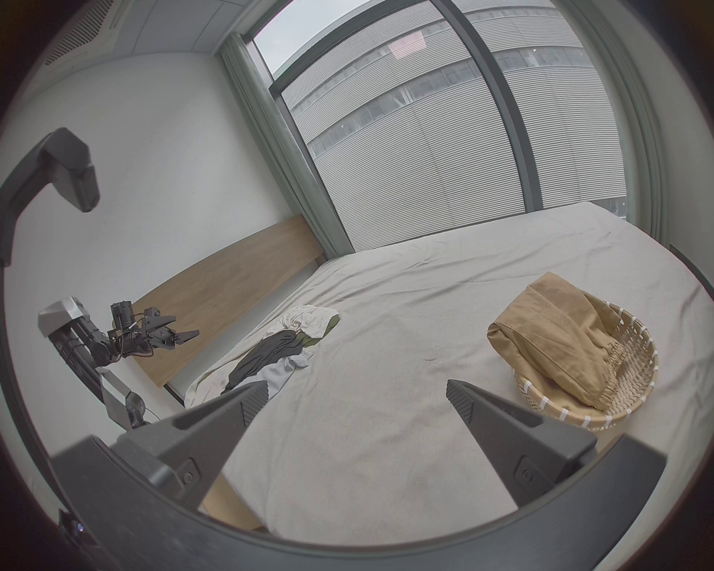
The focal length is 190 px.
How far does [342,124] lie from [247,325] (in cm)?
153.6

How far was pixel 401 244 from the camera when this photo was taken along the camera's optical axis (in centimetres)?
126.5

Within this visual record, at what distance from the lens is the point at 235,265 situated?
1055mm

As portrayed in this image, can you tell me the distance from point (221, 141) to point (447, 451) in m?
1.962

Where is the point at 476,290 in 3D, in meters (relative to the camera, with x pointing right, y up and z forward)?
(0.362, -0.013, 0.524)

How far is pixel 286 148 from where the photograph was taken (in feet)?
3.991

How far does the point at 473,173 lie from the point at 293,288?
1480 millimetres

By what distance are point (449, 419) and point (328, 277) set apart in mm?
1063

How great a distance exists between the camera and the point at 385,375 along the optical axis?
0.425 meters

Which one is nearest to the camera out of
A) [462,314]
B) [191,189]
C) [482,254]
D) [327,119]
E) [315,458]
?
[315,458]

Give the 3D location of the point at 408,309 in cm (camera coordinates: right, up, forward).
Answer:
(16.8, -7.2, 60.2)

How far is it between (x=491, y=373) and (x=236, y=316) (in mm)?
1183

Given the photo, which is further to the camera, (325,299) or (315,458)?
(325,299)

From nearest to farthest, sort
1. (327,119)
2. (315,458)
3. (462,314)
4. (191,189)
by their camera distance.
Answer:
(315,458) < (462,314) < (191,189) < (327,119)

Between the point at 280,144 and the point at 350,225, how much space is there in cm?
85.8

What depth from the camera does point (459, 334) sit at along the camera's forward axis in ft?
1.388

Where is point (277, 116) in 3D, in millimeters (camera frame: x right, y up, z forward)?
(-597, 1293, 1109)

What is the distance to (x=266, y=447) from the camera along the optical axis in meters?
0.348

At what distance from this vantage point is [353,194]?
142.3cm

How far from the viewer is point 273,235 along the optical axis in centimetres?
130.2

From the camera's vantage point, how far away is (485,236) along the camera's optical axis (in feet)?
2.648

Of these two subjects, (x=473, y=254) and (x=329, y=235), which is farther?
(x=329, y=235)
